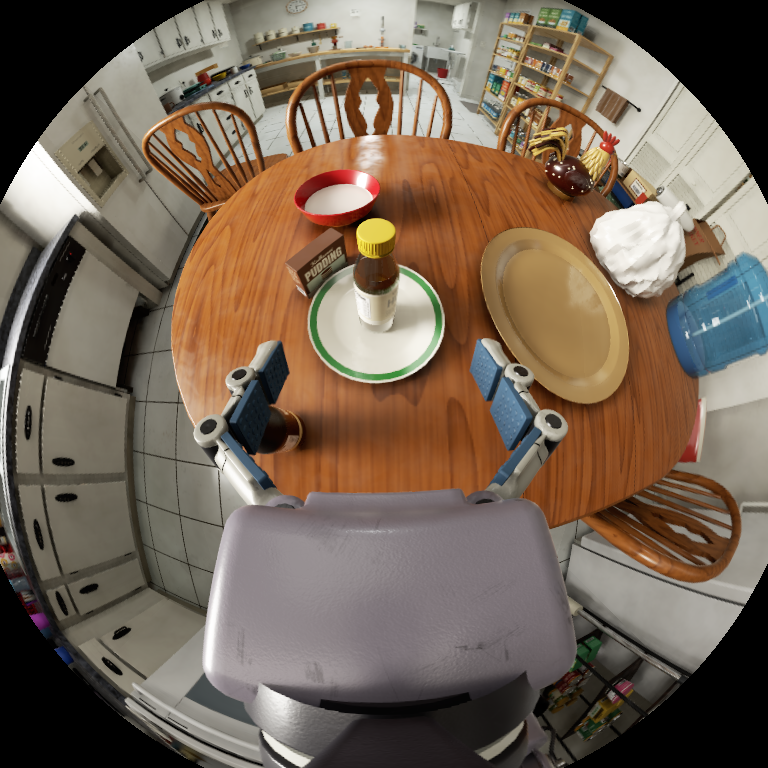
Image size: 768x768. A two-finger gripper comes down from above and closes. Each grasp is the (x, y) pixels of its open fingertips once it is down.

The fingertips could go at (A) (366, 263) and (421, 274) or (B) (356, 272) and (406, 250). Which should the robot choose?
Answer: B

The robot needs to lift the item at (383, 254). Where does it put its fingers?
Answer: [[348, 254], [405, 254]]

